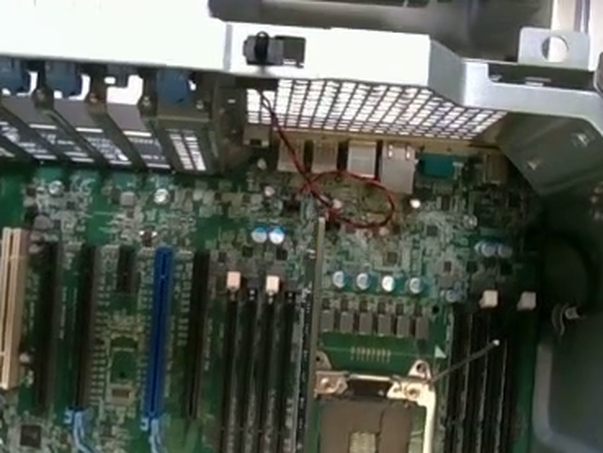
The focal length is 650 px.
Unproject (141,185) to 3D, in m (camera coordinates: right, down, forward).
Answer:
(-0.089, -0.023, 0.356)

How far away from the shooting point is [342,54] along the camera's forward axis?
0.702 feet

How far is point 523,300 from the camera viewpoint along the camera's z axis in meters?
0.35

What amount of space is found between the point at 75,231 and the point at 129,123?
0.11m

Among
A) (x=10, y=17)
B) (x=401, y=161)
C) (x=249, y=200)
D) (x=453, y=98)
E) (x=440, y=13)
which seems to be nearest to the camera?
(x=10, y=17)

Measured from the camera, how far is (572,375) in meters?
0.33

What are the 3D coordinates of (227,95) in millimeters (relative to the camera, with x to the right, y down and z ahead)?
(-32, -56, 284)

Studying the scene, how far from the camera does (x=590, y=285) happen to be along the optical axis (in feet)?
1.05

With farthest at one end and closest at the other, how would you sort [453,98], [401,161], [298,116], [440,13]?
[440,13]
[401,161]
[298,116]
[453,98]

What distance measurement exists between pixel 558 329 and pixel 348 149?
14.5 centimetres

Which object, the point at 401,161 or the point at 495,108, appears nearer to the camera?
the point at 495,108

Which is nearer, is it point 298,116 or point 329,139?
point 298,116

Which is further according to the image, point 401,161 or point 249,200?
point 249,200

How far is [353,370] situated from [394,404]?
0.096 feet

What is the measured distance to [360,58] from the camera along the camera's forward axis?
21.4 cm

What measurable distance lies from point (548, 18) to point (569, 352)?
19.9 cm

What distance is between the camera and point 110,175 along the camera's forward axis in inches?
13.97

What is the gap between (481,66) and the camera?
0.23m

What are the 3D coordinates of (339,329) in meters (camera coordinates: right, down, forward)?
(0.020, 0.057, 0.351)

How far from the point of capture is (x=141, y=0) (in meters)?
0.39

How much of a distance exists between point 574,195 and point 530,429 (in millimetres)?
130

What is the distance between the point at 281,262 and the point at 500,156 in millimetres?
127

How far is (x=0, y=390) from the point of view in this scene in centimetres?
33.4
